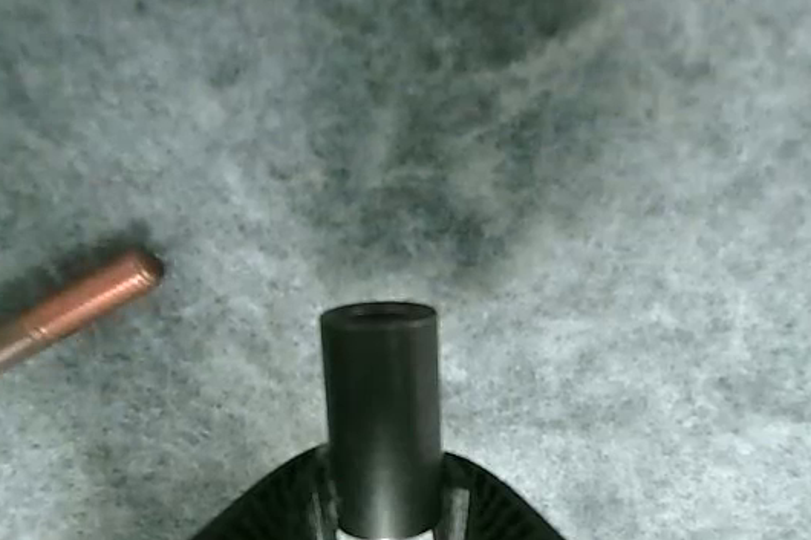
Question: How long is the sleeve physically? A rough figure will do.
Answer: 4 cm

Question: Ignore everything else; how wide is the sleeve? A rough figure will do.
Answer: 2 cm

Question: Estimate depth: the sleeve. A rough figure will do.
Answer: 11 cm

